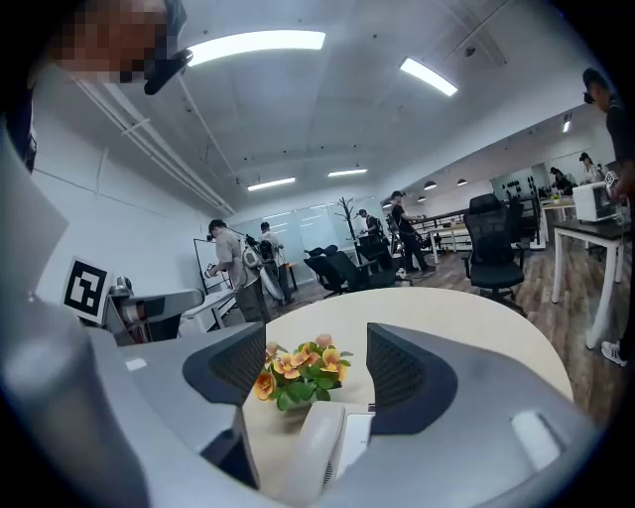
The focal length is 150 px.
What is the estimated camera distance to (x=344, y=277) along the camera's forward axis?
1.892 metres

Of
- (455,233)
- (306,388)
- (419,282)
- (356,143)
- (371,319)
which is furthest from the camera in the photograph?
(356,143)

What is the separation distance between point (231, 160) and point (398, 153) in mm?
4683

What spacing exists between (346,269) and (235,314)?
3034 millimetres

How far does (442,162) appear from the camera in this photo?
263.6 centimetres

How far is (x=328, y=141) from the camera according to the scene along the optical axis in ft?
11.368

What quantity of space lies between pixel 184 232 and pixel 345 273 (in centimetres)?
300.1

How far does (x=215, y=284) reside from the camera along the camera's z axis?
2534 mm

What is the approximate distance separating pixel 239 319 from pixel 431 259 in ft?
15.486

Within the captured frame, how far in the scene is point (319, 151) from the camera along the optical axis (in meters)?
3.790

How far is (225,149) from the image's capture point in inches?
104.80

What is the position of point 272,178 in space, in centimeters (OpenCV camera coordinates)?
(-138.8, -231.1, 432.5)

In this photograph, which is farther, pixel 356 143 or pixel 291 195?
pixel 291 195

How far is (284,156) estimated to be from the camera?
3597 millimetres

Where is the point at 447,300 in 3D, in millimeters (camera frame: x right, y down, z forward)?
(527, 195, 471)

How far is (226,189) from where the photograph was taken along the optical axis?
4.034 m

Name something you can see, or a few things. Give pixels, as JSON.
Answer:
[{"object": "white handset", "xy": [312, 447]}]

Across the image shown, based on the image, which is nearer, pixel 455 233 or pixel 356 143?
pixel 455 233
